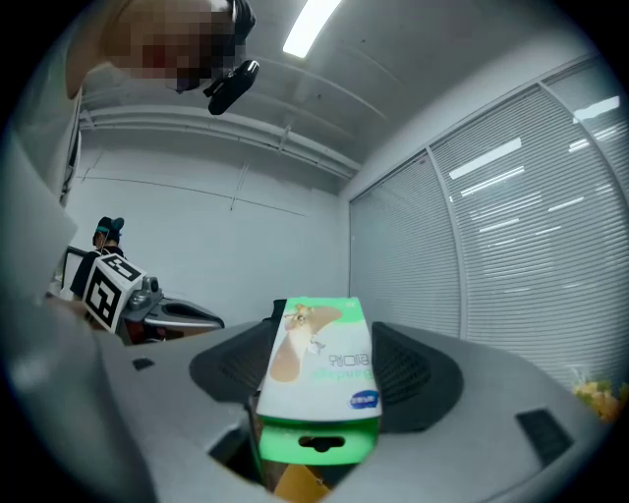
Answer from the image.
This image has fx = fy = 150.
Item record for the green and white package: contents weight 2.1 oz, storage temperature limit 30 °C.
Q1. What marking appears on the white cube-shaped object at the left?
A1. Black square marker patterns

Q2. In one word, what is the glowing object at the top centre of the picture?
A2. Light

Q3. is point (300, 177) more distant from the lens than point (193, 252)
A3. yep

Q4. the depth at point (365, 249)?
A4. approx. 1.42 m

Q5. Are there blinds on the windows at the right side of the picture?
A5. Yes, there are

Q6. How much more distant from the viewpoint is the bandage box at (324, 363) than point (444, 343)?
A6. approx. 0.04 m

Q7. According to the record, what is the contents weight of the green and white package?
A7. 2.1 oz

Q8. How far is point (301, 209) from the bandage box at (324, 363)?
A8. approx. 1.75 m

